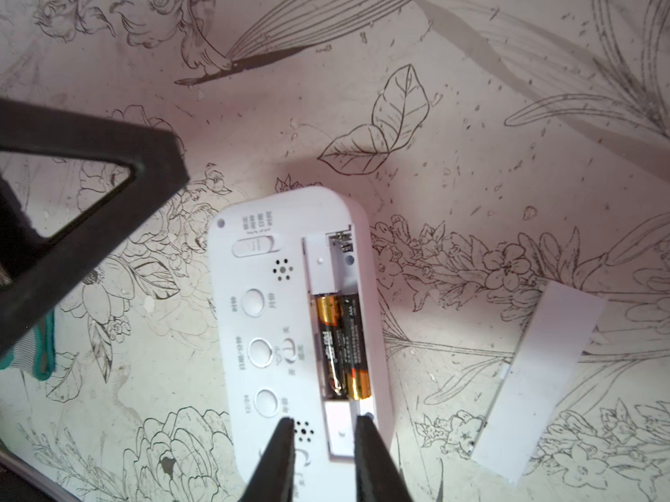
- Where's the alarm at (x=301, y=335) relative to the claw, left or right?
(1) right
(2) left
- (2) left
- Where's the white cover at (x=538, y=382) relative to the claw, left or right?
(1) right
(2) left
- (1) right
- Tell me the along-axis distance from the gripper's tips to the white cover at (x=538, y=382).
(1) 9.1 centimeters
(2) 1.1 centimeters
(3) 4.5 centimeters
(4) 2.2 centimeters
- (3) 4.5 centimeters
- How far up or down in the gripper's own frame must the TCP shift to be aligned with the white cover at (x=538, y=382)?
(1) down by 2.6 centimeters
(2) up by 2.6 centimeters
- (1) down by 2.6 centimeters
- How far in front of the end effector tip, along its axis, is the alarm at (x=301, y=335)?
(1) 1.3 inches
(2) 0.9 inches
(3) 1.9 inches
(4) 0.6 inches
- (3) 1.9 inches
